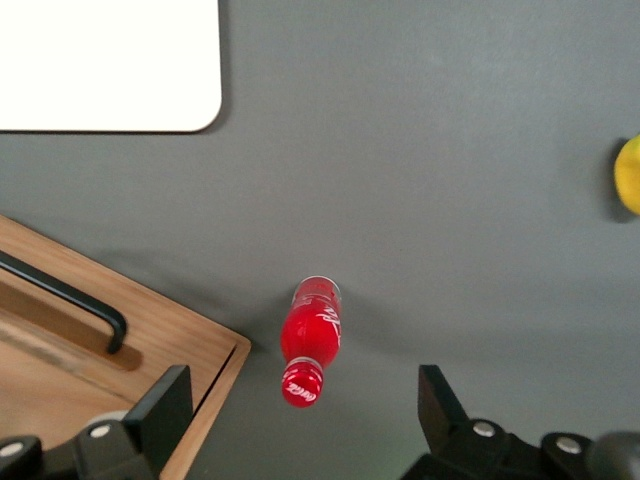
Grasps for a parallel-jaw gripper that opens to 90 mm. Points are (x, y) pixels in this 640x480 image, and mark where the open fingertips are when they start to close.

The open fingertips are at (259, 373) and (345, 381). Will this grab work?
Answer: Yes

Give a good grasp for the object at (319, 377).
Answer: [[270, 364], [336, 372]]

